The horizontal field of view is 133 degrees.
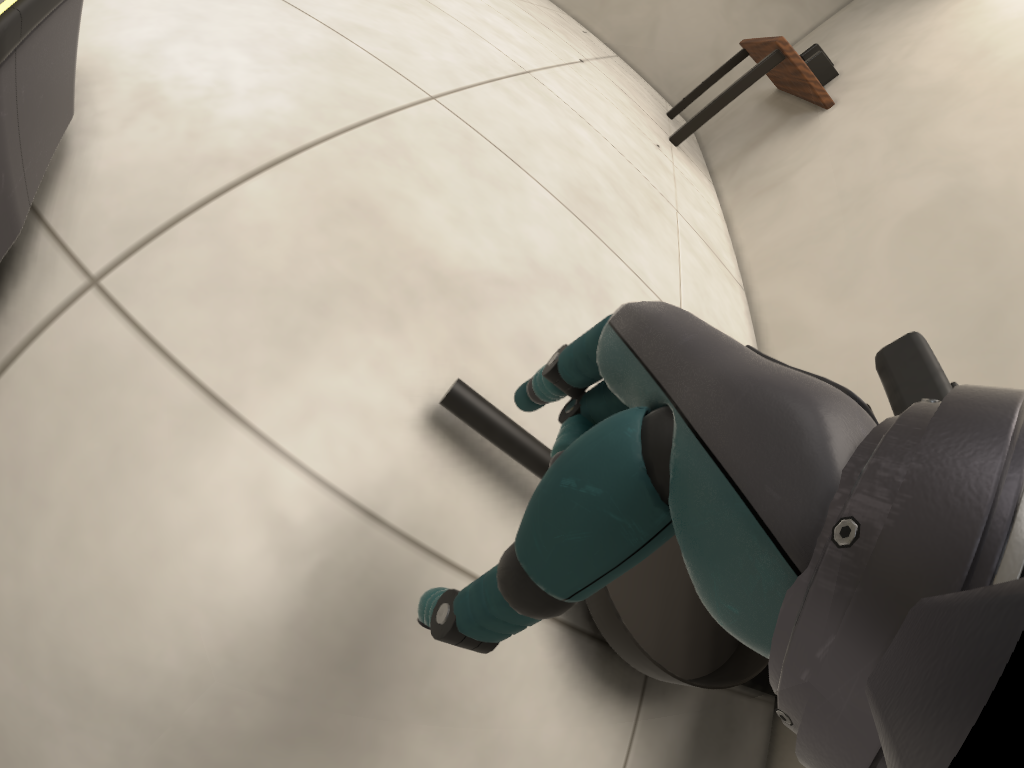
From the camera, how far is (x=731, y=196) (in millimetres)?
1507

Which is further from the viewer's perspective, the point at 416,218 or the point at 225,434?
the point at 416,218

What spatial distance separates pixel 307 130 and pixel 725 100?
68.28 inches

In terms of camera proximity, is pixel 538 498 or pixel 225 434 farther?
pixel 225 434

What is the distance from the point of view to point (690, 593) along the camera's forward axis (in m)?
0.328

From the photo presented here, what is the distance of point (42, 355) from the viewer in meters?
0.144

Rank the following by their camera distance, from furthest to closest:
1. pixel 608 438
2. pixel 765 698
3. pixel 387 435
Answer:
pixel 765 698 > pixel 387 435 > pixel 608 438

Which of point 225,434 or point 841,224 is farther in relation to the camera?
point 841,224

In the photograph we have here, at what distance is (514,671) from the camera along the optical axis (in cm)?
24.5

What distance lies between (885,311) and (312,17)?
110.2cm

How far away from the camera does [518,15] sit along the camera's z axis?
1274 mm

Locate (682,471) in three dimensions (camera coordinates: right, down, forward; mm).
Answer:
(28, 15, 68)

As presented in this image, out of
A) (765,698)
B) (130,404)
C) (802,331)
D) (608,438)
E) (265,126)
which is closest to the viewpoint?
(608,438)

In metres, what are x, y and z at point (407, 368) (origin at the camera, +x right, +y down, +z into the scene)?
(-0.074, -0.011, 0.304)

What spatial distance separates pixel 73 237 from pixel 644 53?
3597 mm

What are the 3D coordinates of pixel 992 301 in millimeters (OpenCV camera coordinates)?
(785, -135, 397)

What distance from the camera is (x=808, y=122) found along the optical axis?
1.289 metres

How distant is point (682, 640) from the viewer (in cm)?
29.4

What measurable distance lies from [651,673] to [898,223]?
41.02 inches

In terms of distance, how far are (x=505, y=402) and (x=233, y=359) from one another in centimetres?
20.4

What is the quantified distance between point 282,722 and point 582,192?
0.725m

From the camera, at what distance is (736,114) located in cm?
213.4

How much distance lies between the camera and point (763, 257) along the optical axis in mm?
1084
